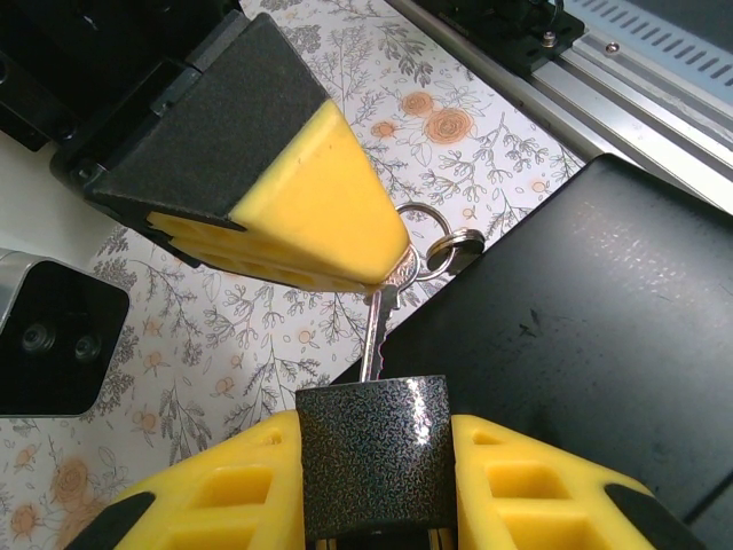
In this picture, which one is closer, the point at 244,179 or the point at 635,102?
the point at 244,179

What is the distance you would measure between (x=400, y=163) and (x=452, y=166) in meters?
0.044

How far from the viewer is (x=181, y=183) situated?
3.78 inches

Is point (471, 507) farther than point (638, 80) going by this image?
No

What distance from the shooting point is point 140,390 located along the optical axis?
33.5cm

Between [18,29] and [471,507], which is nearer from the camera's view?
[471,507]

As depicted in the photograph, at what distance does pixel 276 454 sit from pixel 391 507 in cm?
2.3

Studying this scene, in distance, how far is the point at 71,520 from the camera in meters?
0.303

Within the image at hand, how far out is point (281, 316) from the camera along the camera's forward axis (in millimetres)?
332

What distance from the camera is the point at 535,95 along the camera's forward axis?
365 mm

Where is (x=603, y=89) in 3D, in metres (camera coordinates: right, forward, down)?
(0.186, 0.353, -0.148)

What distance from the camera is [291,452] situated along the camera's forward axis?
0.075 meters

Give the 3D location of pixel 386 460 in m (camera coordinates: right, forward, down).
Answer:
(0.003, 0.083, 0.034)

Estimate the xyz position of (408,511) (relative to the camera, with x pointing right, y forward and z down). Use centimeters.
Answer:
(0.7, 7.9, 4.2)

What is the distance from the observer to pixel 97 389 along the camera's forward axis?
0.140 metres

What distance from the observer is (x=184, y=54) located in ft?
0.377

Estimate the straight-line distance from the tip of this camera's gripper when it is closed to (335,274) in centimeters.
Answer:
3.9

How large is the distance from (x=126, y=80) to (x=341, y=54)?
383 millimetres

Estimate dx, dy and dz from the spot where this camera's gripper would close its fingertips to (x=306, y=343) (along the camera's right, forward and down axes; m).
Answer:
(-0.047, 0.224, 0.014)

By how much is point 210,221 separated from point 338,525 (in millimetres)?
65

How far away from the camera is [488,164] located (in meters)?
0.347

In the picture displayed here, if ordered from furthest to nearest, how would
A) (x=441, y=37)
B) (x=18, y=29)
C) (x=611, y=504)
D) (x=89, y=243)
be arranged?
(x=441, y=37), (x=89, y=243), (x=18, y=29), (x=611, y=504)

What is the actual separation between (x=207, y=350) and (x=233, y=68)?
0.270 meters

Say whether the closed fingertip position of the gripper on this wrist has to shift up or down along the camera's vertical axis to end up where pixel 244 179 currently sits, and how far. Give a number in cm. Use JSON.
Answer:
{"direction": "up", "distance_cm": 5.5}

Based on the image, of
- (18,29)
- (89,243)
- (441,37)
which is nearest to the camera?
(18,29)

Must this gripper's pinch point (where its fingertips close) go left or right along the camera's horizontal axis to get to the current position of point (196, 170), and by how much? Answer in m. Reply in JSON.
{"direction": "left", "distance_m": 0.040}

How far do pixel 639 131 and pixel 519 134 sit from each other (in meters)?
0.085
